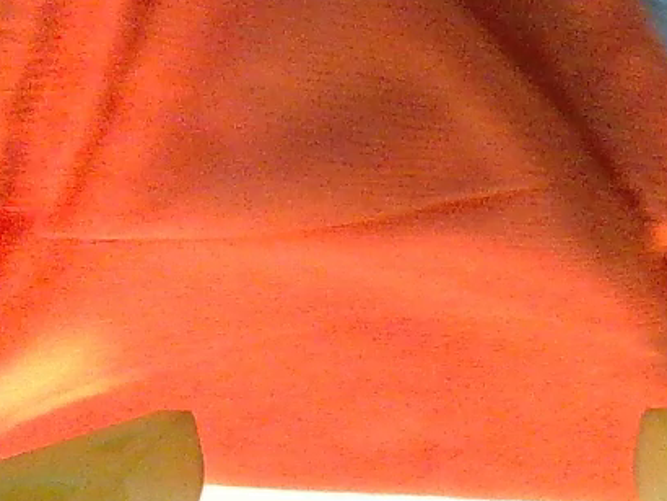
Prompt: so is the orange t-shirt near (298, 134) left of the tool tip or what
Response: yes

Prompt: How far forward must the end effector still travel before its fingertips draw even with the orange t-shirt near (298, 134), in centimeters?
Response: Roughly 4.1 centimeters.

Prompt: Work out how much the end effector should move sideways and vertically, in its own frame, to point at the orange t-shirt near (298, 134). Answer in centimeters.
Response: 2.1 centimeters left, then 3.3 centimeters up.

